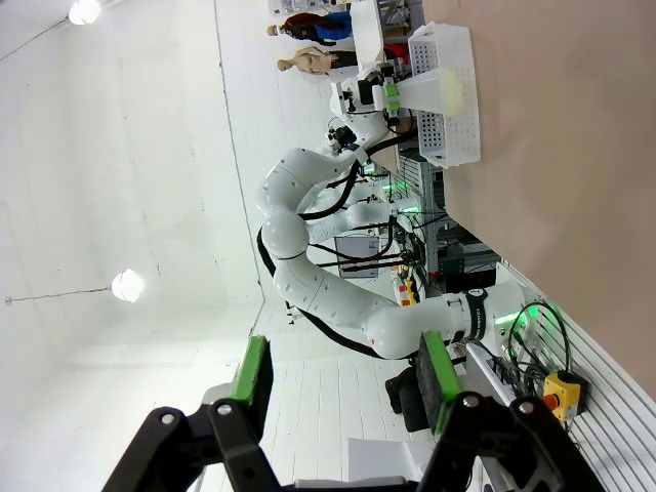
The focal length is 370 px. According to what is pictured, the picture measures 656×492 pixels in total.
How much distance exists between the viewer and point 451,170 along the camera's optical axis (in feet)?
2.854

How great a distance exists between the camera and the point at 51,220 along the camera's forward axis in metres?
3.888

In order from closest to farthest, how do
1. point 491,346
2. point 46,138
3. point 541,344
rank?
point 541,344
point 491,346
point 46,138

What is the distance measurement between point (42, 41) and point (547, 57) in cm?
556.0

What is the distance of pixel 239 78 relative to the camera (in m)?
4.038

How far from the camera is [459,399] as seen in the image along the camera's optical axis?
0.099 m

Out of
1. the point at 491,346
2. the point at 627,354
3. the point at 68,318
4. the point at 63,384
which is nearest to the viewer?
the point at 627,354

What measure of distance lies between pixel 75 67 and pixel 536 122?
5.343m

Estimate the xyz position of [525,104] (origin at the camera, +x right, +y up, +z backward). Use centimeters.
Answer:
(28.7, 21.5, -46.3)

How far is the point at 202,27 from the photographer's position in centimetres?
375.7

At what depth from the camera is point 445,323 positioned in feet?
2.682

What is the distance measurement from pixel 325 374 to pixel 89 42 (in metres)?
4.978

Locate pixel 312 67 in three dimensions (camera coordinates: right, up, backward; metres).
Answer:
(-0.208, 2.122, -3.938)

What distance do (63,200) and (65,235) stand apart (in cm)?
47.4

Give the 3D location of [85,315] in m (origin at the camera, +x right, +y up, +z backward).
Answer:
(-3.551, -0.939, -4.517)

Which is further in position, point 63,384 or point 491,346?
point 63,384

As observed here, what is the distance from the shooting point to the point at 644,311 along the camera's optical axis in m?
0.274

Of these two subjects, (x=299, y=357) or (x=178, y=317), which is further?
(x=178, y=317)

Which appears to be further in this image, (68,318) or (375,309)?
(68,318)

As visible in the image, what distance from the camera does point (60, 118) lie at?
383.5cm

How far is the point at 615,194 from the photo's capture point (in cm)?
30.8

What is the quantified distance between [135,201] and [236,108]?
1806mm

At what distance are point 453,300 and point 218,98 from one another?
413.9 cm
